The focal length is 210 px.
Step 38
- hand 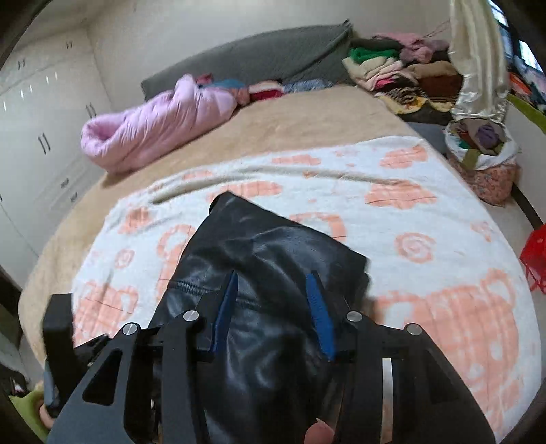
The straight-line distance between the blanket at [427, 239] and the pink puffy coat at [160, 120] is 108.0 cm.
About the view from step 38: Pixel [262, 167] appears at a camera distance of 52.6 cm.
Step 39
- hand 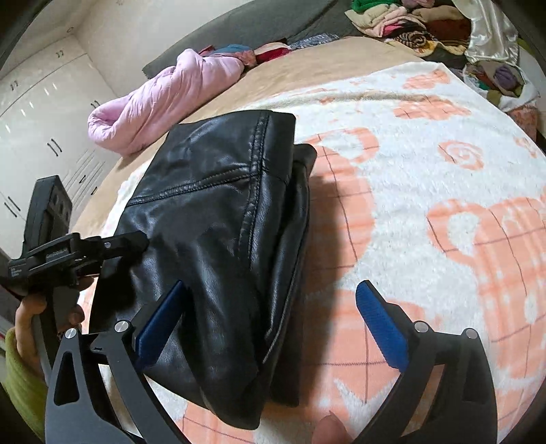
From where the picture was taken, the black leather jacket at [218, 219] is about 13.5 cm away.
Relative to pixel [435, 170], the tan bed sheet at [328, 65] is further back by 40.9 cm.
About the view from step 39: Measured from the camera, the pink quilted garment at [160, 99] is 76.1 cm away.
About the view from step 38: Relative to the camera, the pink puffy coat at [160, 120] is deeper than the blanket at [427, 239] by 54.8 cm.
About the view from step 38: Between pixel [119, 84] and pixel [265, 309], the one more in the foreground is pixel [265, 309].
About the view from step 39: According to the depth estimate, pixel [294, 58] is 89.3 cm from the camera.
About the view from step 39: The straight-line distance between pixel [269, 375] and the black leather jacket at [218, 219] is 10.2 cm.
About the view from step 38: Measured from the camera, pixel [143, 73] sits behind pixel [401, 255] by 135.4 cm.
